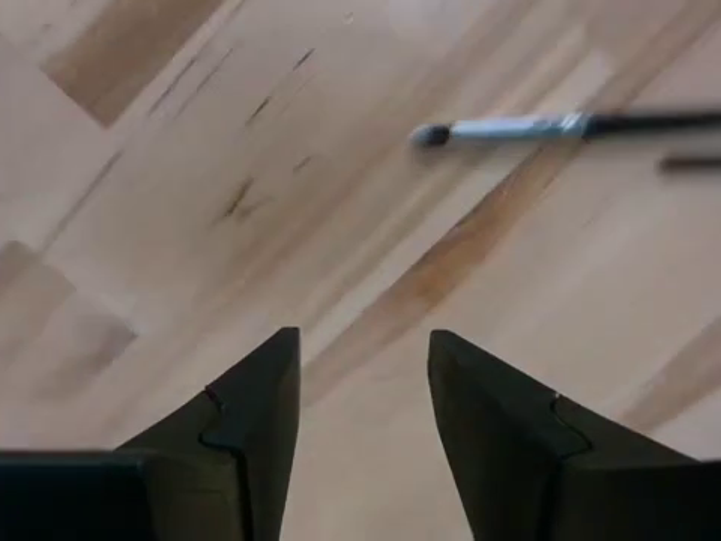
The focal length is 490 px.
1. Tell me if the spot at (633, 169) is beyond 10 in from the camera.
Nope.
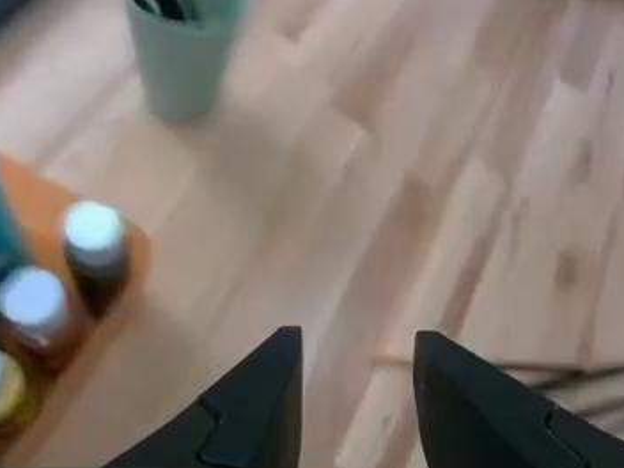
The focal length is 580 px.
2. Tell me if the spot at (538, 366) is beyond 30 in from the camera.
Nope.
